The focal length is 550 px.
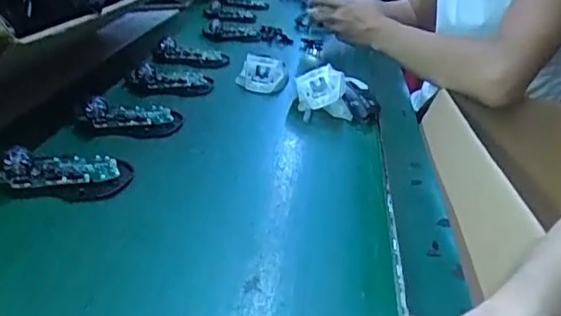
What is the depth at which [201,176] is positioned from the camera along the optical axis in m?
0.521

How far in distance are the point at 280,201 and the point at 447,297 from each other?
17.0 centimetres

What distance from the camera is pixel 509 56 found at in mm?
700

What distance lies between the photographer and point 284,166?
0.566 meters

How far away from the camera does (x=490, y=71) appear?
679 mm

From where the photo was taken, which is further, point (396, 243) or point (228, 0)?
point (228, 0)

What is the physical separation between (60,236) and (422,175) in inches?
14.47

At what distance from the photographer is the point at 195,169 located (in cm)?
52.8

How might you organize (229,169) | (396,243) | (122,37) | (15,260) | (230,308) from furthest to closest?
(122,37) > (229,169) > (396,243) > (15,260) > (230,308)

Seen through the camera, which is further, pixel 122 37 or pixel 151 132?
pixel 122 37

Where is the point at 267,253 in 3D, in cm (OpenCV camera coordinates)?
(-1.0, 7.4, 43.1)

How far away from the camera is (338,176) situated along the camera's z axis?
0.567 meters

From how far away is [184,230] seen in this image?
0.443 meters

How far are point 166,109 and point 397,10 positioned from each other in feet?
1.998

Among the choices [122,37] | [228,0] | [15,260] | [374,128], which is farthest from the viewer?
[228,0]

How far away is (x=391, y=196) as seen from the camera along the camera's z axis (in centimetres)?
54.9

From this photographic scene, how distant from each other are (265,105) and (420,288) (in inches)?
14.21

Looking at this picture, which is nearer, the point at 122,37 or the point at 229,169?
the point at 229,169

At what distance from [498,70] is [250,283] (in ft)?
1.494

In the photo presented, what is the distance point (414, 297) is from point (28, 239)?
0.970ft

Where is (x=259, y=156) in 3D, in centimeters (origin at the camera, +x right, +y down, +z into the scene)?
(-2.2, -0.2, 57.9)

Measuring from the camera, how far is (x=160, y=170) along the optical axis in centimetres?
50.8

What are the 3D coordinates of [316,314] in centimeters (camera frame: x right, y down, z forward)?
(2.4, 10.6, 37.8)
